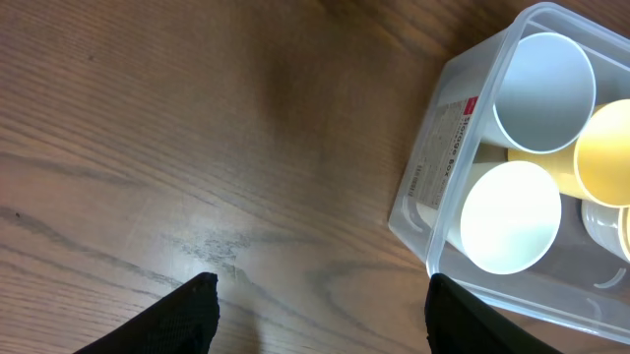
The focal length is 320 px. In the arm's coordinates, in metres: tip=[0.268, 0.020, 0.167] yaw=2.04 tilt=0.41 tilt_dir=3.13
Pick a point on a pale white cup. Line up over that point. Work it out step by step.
Pale white cup: pixel (604, 219)
Where the gripper would land: (274, 198)
Offset right in the image ≈ 0.290 m
Offset up in the image ≈ -0.020 m
Image right, in the arm's axes = (cos(yaw), sin(yaw)) = (cos(2.04), sin(2.04)) = (-0.452, 0.892)
Image up, in the arm's axes = (-sin(yaw), cos(yaw)) = (-0.892, -0.452)
Move = offset right * image right + offset up * image up = 0.290 * (-0.452, 0.892) + (-0.020) * (-0.892, -0.452) = (-0.113, 0.268) m
Goal = tip + move = (0.268, 0.020) + (-0.113, 0.268) = (0.155, 0.288) m
Length of the move = sqrt((-0.113)^2 + 0.268^2) = 0.291 m
Lined up already (within 0.02 m)? 0.291 >= 0.02, so no
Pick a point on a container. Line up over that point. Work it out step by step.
Container: pixel (572, 270)
Where the gripper would land: (274, 198)
Offset right in the image ≈ 0.311 m
Offset up in the image ≈ -0.086 m
Image right, in the arm's axes = (cos(yaw), sin(yaw)) = (cos(2.04), sin(2.04)) = (-0.452, 0.892)
Image up, in the arm's axes = (-sin(yaw), cos(yaw)) = (-0.892, -0.452)
Move = offset right * image right + offset up * image up = 0.311 * (-0.452, 0.892) + (-0.086) * (-0.892, -0.452) = (-0.064, 0.316) m
Goal = tip + move = (0.268, 0.020) + (-0.064, 0.316) = (0.204, 0.336) m
Length of the move = sqrt((-0.064)^2 + 0.316^2) = 0.322 m
Lined up already (within 0.02 m)? 0.322 >= 0.02, so no
